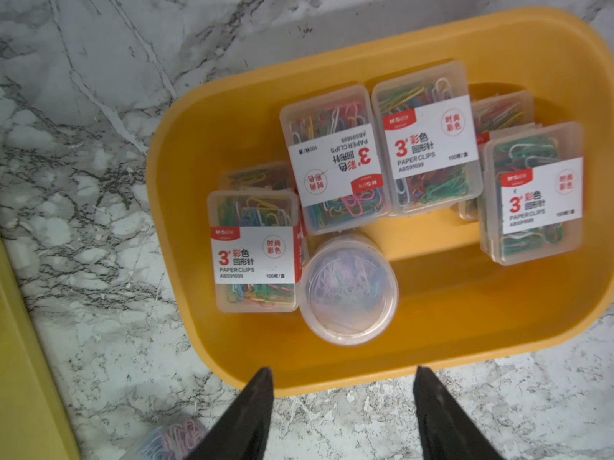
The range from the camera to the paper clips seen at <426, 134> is 13 cm.
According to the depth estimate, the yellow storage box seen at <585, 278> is 13 cm from the camera.
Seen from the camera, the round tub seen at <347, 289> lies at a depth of 15 cm.
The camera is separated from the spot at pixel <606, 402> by 19 cm.
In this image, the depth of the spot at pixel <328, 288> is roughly 15 cm.
